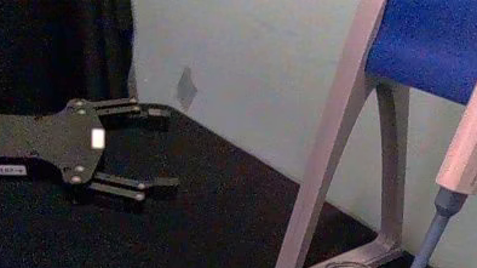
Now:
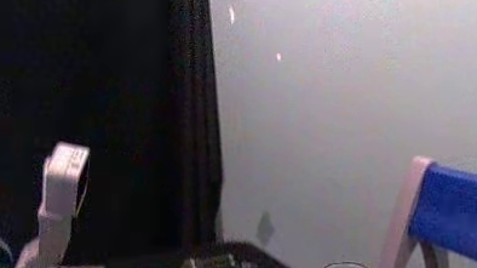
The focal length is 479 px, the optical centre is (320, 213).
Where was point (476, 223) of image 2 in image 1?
[457, 52]
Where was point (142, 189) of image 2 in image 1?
[29, 35]
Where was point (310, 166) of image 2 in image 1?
[239, 6]
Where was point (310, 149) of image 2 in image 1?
out of view
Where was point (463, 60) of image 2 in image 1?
out of view
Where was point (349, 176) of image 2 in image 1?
[287, 17]
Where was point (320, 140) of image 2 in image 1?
out of view
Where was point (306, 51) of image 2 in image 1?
out of view
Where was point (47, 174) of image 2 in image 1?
out of view
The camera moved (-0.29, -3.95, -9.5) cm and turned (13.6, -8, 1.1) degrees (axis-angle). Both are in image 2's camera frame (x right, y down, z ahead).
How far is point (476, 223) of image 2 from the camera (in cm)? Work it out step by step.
Match in image 1: (457, 52)
Lens distortion: small
With the camera's turn undone = (457, 52) rotated by (-13.6, 8, -1.1) degrees = (522, 163)
Shift in y = 163 − 223 = -60 px
Pixels from centre = 163 − 213 = -50 px
Depth = (focal length × move down − pixels from centre × move ahead) ÷ shift = (479 × (-3.95) − (-50) × (-9.5)) ÷ (-60) = (-1892.05 − 475) ÷ (-60) = -2367.05 ÷ (-60) = 39.5 cm
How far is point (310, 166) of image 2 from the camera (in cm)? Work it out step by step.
Match in image 1: (239, 6)
Lens distortion: small
With the camera's turn undone = (239, 6) rotated by (-13.6, 8, -1.1) degrees = (307, 133)
Shift in y = 133 − 166 = -33 px
Pixels from centre = 133 − 213 = -80 px
Depth = (focal length × move down − pixels from centre × move ahead) ÷ shift = (479 × (-3.95) − (-80) × (-9.5)) ÷ (-33) = (-1892.05 − 760) ÷ (-33) = -2652.05 ÷ (-33) = 80.4 cm
